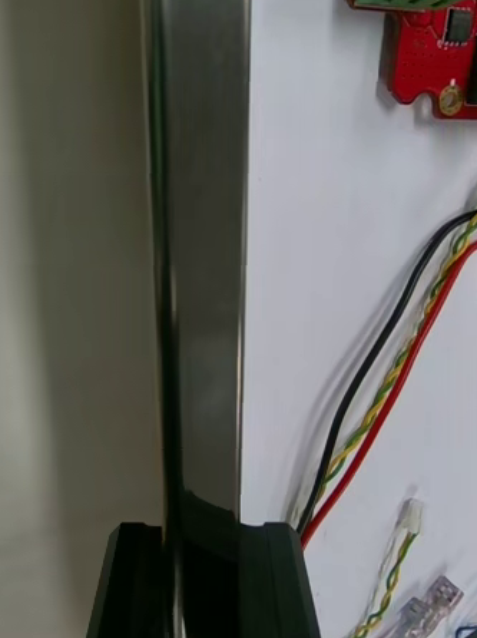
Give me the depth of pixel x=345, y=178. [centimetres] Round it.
15 cm
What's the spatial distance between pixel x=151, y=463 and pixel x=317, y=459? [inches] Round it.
3 in
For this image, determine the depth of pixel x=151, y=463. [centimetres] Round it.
16 cm
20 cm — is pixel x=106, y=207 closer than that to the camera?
Yes
